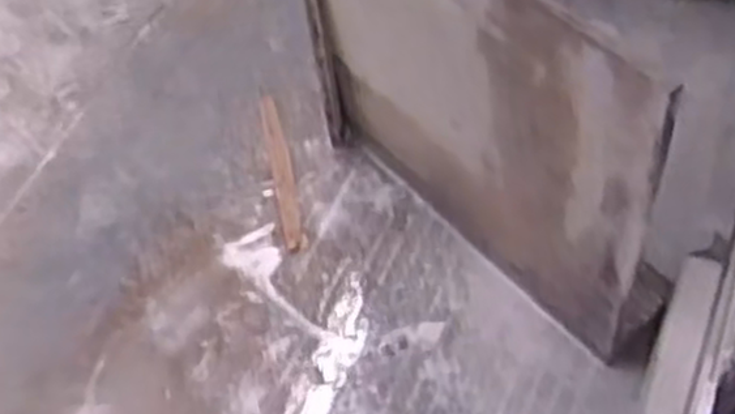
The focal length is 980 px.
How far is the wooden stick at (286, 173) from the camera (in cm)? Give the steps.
Endpoints: (269, 94), (295, 253)
Physical size ≈ 26.6 cm
Apparent size = √((295 − 269)² + (253 − 94)²) = 161 px
Depth = focal length × physical size / apparent size = 980 × 26.6 / 161 = 161.9 cm
